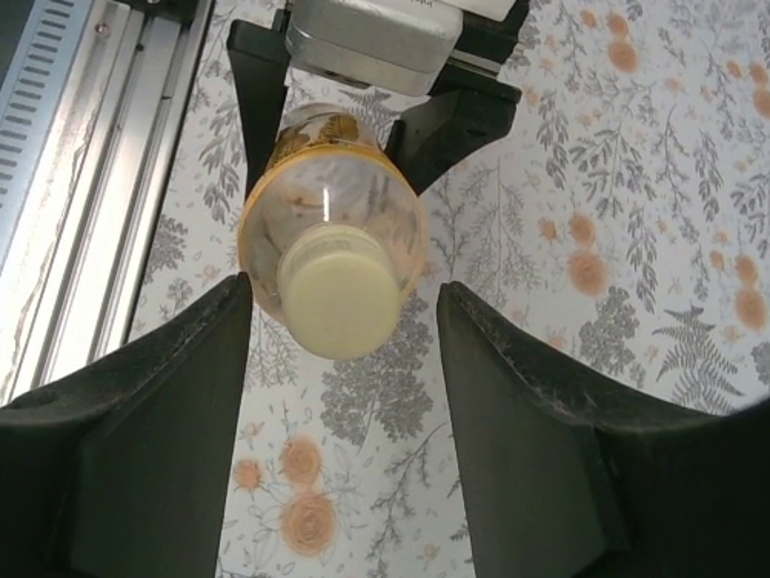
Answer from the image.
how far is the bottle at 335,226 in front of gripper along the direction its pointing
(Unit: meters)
Looks like 0.019 m.
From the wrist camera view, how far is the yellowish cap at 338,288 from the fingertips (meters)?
Approximately 0.002 m.
